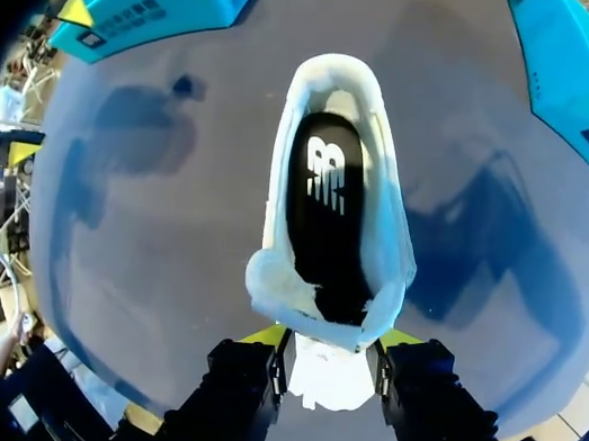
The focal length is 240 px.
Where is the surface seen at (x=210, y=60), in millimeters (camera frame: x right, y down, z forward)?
(-108, -189, 223)

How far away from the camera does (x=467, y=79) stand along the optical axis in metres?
0.185

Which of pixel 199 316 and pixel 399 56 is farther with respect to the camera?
pixel 199 316

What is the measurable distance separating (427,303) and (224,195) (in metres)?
0.235

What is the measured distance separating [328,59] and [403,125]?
14.1cm

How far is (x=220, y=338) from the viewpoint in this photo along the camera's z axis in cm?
24.1

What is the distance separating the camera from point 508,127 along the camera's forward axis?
181 millimetres

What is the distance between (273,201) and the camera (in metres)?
0.139

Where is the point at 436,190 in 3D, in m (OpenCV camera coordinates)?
(0.137, -0.031, 0.201)

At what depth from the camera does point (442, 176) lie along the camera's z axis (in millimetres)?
199

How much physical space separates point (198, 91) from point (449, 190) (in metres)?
0.291

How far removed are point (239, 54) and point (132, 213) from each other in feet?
0.732

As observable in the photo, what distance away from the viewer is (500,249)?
192mm

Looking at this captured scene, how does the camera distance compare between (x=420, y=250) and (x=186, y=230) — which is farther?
(x=186, y=230)

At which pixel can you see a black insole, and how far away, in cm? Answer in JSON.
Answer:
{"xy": [322, 199], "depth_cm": 17.7}

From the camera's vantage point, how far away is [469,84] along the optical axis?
185 mm

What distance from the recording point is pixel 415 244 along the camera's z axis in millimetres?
207

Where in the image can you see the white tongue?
[324,374]
